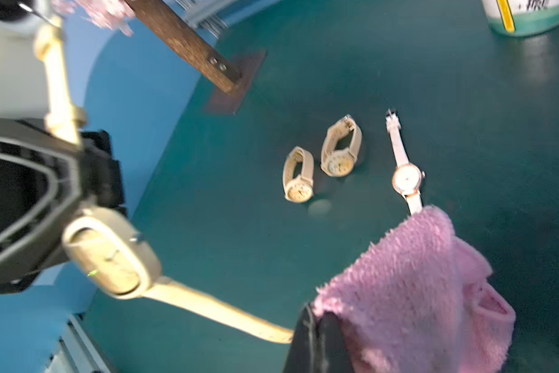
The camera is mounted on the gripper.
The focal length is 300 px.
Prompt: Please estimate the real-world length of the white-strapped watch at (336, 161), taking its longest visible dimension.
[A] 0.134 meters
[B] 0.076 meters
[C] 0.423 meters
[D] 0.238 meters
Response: B

